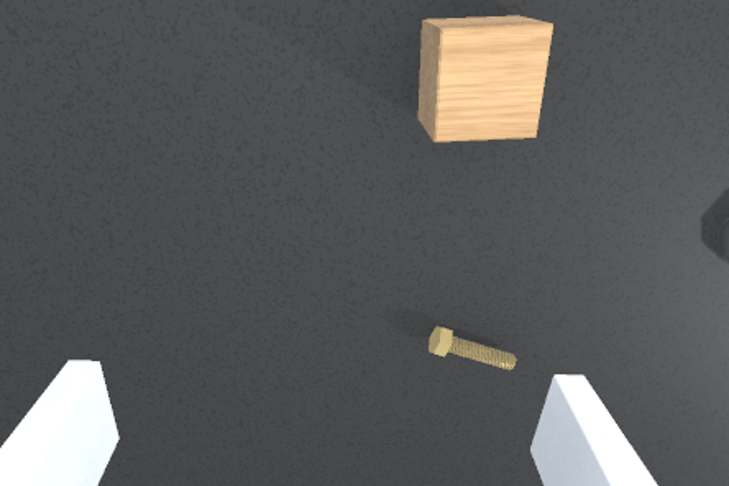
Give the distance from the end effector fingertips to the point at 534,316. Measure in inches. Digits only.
6.7
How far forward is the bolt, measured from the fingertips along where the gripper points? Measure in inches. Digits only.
4.6
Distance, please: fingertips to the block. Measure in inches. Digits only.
4.5
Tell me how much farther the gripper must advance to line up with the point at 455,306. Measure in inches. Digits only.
5.0
